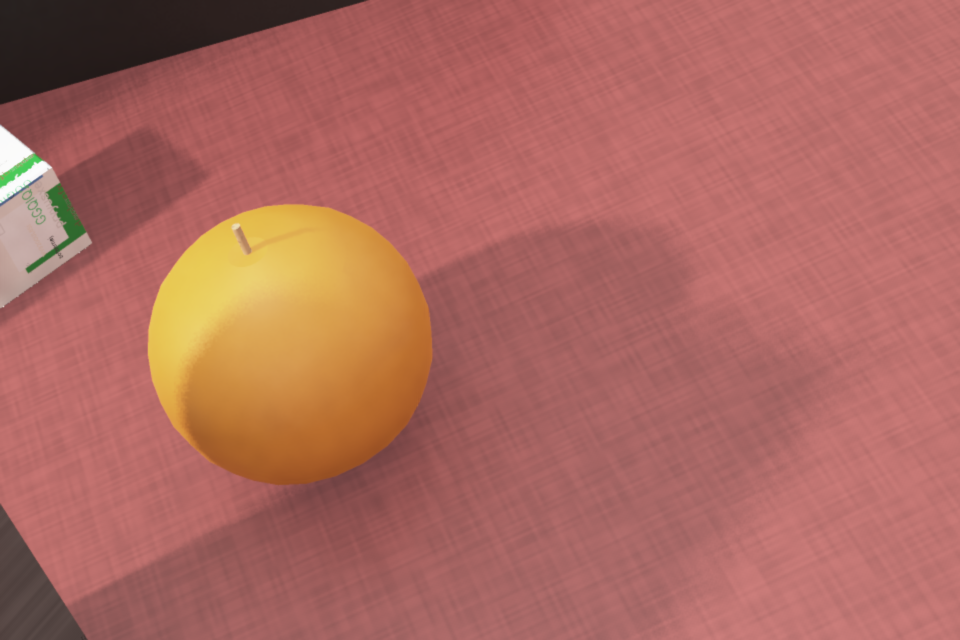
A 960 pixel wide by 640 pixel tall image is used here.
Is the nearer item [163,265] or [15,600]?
[15,600]

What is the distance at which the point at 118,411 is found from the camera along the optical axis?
741 mm

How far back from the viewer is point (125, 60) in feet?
2.854

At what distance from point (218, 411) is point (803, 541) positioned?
0.167m

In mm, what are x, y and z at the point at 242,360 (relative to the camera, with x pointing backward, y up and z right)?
(-644, -11, -66)

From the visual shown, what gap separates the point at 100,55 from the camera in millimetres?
867

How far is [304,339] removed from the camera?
64.3 cm

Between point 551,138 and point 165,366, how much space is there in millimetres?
179

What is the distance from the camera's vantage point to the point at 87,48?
864 millimetres

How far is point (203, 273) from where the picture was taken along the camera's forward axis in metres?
0.658

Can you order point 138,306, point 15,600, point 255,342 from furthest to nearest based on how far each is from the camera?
point 138,306, point 255,342, point 15,600

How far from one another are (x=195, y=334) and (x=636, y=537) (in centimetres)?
13.6

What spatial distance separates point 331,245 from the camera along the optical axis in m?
0.658

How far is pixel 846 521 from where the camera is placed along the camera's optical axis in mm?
631

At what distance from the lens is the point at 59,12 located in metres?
0.852

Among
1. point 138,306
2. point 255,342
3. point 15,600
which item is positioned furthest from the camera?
point 138,306

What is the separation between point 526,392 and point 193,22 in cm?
24.2

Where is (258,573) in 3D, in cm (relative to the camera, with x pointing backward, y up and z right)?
(-67.6, -7.4, -6.5)

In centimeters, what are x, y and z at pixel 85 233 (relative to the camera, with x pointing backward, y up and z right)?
(-80.0, 3.0, -13.6)

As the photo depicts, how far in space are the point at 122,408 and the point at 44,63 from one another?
18.4 centimetres

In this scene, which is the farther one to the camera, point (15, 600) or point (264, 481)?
point (264, 481)

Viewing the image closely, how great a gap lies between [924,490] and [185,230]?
287 millimetres

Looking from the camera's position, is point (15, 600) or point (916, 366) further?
point (916, 366)
